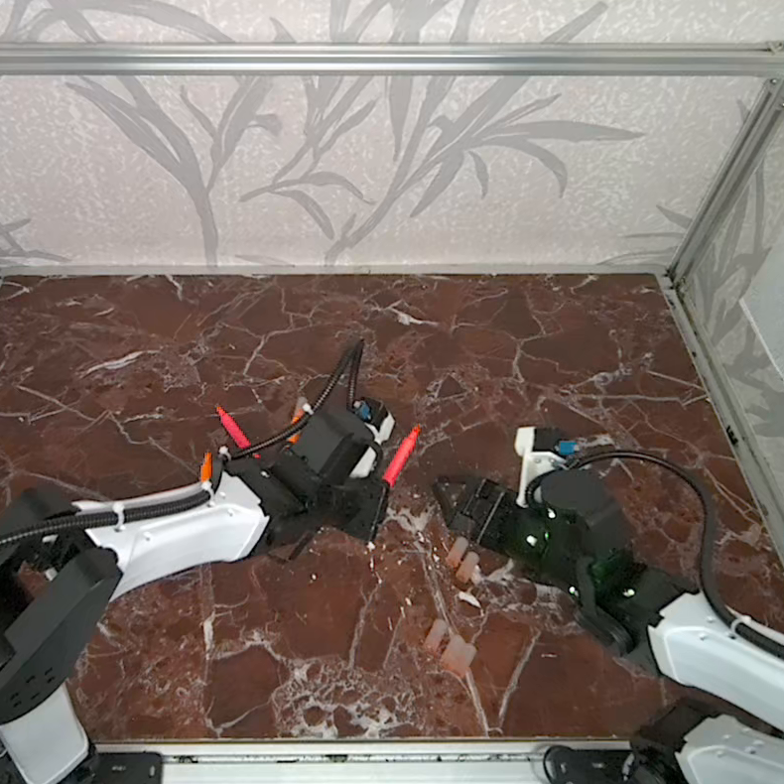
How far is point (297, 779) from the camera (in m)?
0.771
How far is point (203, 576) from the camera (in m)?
0.907
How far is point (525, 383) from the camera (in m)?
1.093
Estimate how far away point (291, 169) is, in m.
1.130
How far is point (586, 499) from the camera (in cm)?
65.5
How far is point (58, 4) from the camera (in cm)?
92.6
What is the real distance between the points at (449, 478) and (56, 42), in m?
0.750
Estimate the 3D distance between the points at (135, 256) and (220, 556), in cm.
76.2
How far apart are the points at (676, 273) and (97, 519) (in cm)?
111.9
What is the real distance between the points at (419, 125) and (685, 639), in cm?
75.2
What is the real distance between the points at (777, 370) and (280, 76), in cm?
72.9
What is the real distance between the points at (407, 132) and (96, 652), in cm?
81.4
